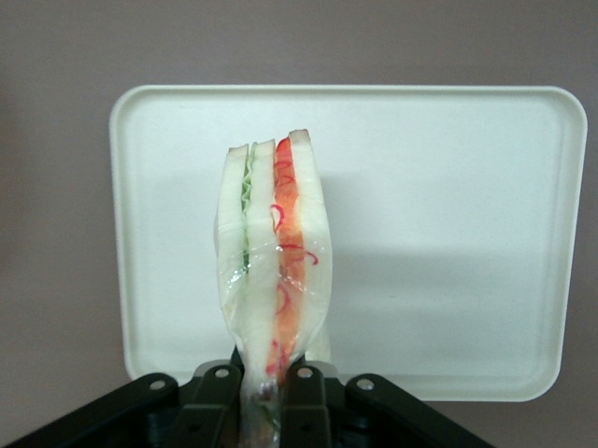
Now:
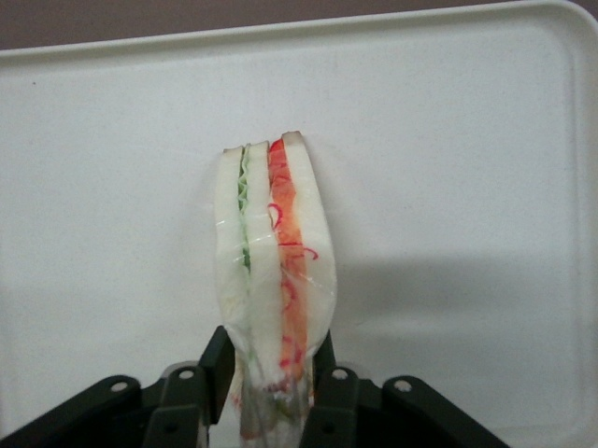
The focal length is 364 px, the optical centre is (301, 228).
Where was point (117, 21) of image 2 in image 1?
[246, 68]
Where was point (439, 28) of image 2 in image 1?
[474, 96]
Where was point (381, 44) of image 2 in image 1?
[432, 103]
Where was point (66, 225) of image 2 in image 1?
[195, 209]
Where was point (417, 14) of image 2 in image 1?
[459, 85]
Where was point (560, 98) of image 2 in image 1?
[551, 154]
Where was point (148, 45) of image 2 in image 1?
[267, 88]
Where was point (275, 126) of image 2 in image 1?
[350, 154]
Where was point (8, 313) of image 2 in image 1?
[149, 266]
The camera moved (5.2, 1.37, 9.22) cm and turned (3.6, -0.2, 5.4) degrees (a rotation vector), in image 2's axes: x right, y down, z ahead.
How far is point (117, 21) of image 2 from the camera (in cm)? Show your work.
In image 1: (246, 68)
Lens distortion: small
Corrected for the turn = (246, 68) rotated by (-3.6, 0.2, -5.4) degrees = (235, 100)
Parallax in x = 235 - 117 = 118 px
Pixels from centre = 235 - 301 = -66 px
Depth = (focal length · move right - pixels from centre · move ahead) / parallax = (364 · 5.2 - (-66) · 9.22) / 118 = (1892.8 - (-608.52)) / 118 = 2501.32 / 118 = 21.2 cm
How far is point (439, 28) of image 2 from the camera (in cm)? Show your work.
In image 1: (474, 96)
Lens distortion: small
Corrected for the turn = (474, 96) rotated by (-3.6, 0.2, -5.4) degrees = (460, 106)
Parallax in y = 106 - 28 = 78 px
Pixels from centre = 106 - 228 = -122 px
Depth = (focal length · move down - pixels from centre · move ahead) / parallax = (364 · 1.37 - (-122) · 9.22) / 78 = (498.68 - (-1124.84)) / 78 = 1623.52 / 78 = 20.8 cm
